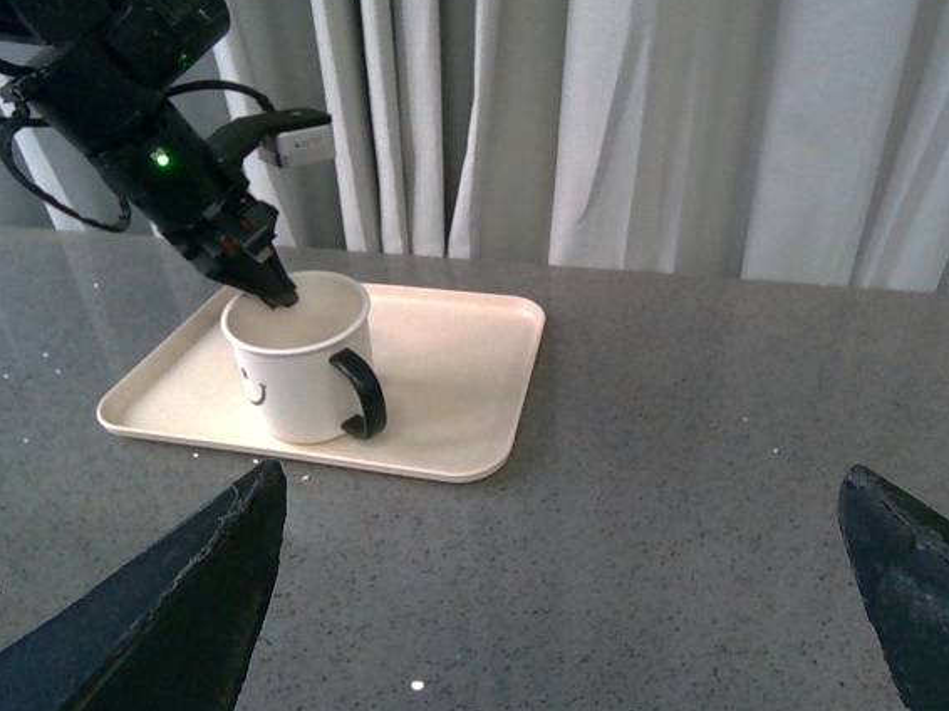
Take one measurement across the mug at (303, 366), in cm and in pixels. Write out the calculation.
Physical size ≈ 9.8 cm
Opposite edges: (294, 303), (315, 441)
Apparent size = √((315 − 294)² + (441 − 303)²) = 140 px
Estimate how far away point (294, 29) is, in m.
0.631
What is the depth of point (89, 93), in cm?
31.8
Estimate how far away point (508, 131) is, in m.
0.638
